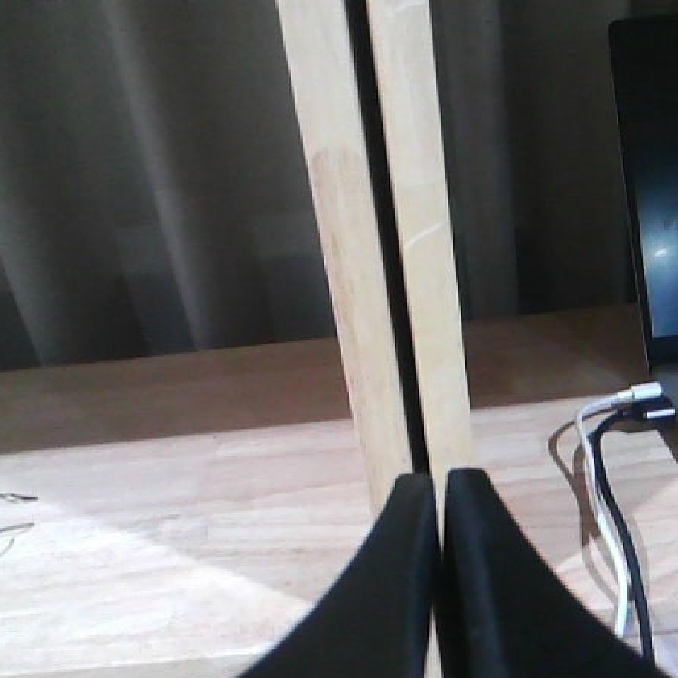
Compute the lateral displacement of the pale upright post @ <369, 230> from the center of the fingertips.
Left: 0.8 inches

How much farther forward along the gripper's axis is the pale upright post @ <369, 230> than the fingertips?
~5.3 inches

